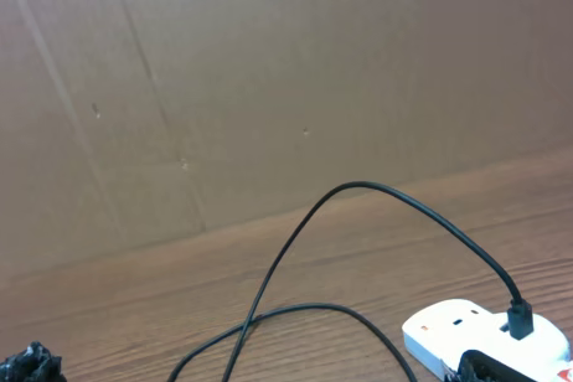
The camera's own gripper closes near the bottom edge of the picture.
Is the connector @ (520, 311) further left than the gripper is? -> No
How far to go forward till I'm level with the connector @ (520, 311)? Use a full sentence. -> Measured along the approach axis, the fingertips are short of the connector @ (520, 311) by 11.6 centimetres.
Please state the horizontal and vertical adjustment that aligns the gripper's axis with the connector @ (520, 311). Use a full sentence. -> To line the gripper up with the connector @ (520, 311) in its own frame, it should move 14.7 centimetres to the right and 7.1 centimetres down.
